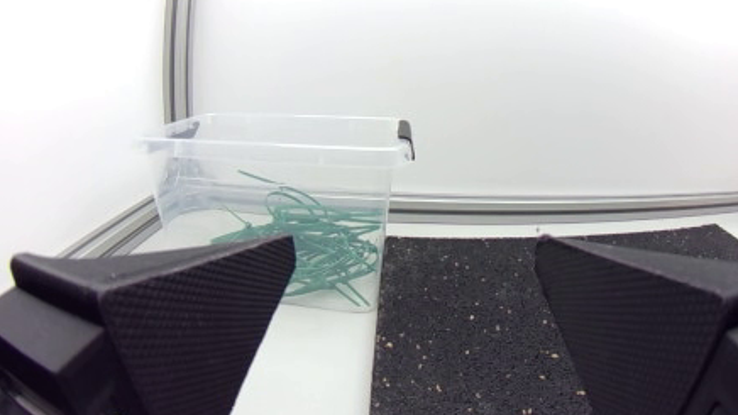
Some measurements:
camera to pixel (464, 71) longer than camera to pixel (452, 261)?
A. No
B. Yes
B
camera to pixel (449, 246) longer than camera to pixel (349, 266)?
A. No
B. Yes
B
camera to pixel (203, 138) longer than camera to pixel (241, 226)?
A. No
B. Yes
B
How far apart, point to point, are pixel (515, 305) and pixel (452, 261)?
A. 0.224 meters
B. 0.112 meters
B
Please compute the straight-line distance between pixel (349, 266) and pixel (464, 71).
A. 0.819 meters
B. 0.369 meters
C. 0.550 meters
B
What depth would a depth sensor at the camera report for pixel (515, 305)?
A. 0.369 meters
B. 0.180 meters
A
